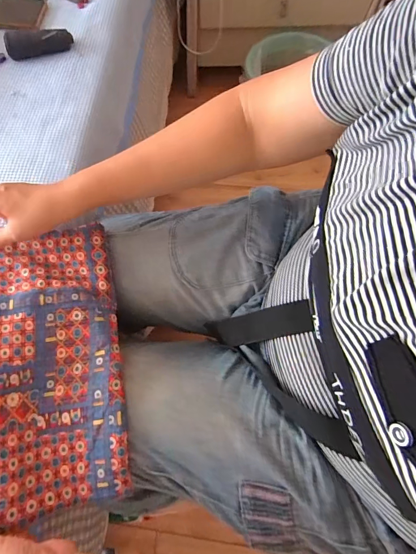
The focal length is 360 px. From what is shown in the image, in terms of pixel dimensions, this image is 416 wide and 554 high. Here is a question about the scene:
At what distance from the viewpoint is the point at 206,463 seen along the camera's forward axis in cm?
39.0

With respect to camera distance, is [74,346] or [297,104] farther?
[74,346]

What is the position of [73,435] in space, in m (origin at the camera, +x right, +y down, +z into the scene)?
(-0.139, 0.156, 0.377)

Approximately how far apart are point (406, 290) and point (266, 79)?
0.794ft

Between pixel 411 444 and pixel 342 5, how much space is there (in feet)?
3.473

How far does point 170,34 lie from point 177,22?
4.9cm

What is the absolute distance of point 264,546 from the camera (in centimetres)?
40.7

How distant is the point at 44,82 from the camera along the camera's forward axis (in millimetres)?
525

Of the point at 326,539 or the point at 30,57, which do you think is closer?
the point at 326,539

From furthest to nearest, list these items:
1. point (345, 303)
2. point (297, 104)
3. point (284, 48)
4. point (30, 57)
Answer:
point (284, 48)
point (30, 57)
point (297, 104)
point (345, 303)

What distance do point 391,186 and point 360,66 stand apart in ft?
0.332

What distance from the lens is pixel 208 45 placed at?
3.185ft

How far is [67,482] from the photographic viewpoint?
373 millimetres

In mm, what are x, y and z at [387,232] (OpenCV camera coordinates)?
(122, -34, 267)

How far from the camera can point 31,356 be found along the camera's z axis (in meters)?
0.371

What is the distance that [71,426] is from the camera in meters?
0.375

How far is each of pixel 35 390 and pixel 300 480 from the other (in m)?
0.273

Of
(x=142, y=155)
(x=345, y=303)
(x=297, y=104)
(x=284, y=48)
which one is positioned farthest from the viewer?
(x=284, y=48)

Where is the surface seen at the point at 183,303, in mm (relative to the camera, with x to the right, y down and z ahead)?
(-35, 29, 471)

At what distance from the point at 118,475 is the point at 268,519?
0.490ft

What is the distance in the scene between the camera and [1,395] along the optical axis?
352 mm

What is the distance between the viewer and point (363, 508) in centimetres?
39.9

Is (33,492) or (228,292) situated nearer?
(33,492)
